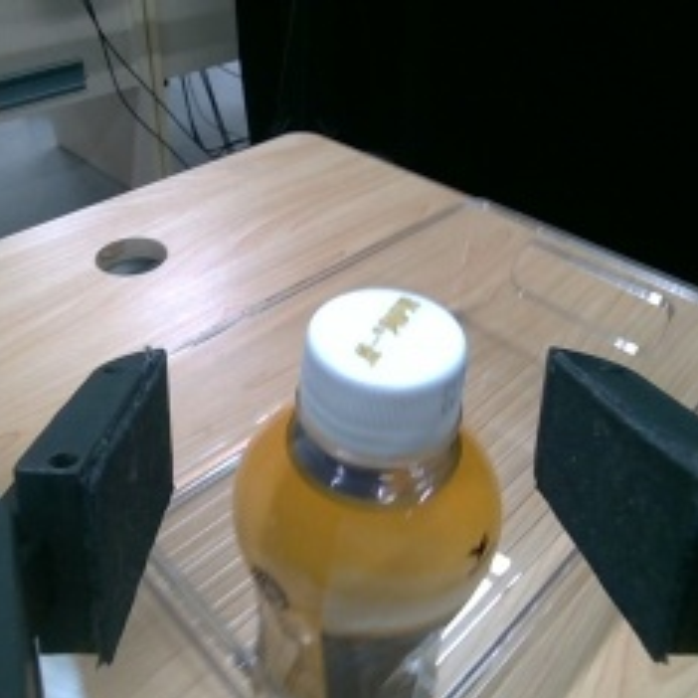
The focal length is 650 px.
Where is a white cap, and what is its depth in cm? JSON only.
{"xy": [386, 344], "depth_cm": 11.5}
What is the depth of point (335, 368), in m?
0.111
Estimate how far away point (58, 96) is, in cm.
142.0
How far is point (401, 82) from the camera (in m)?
1.465
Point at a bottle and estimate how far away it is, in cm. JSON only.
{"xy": [368, 490], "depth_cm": 12.0}
